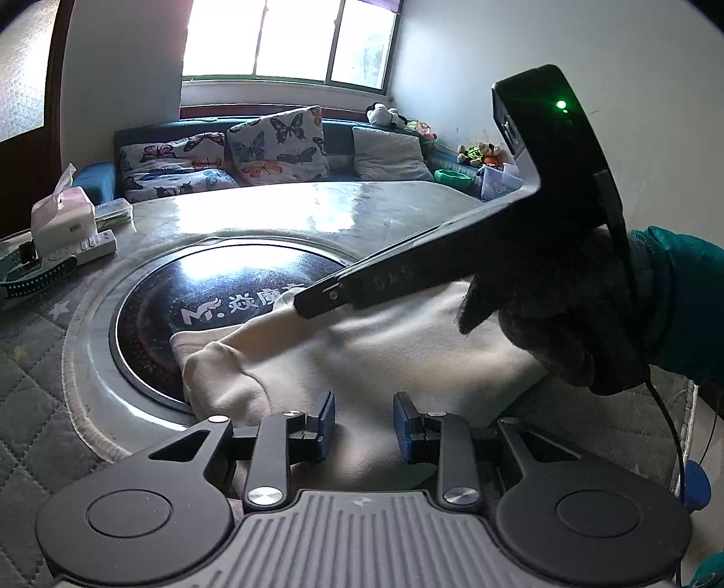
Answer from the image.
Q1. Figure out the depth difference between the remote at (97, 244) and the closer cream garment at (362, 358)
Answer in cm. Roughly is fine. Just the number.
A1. 7

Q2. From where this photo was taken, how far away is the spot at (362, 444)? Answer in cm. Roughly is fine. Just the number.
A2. 16

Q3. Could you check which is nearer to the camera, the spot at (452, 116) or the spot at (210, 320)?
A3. spot at (210, 320)

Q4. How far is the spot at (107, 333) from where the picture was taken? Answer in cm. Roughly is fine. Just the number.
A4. 21

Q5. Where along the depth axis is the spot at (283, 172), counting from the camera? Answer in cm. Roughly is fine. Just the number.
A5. 180

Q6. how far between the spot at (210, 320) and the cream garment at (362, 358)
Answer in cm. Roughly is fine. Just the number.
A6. 13

